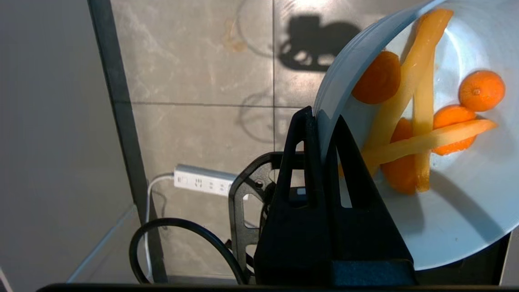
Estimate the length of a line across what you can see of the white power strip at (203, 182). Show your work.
Real size ≈ 6.5 cm
Edge pixels: (201, 192), (206, 168)
Size in pixels = sqrt((206 - 201)^2 + (192 - 168)^2) = 25 px
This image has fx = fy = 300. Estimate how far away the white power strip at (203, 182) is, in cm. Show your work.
Distance from the camera = focal length * real size / size in pixels = 300 * 6.5 / 25 = 78.0 cm
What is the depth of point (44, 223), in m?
0.491
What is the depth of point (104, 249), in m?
0.649
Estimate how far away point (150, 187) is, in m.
0.860
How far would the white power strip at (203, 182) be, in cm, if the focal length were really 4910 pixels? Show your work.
Distance from the camera = focal length * real size / size in pixels = 4910 * 6.5 / 25 = 1276.6 cm
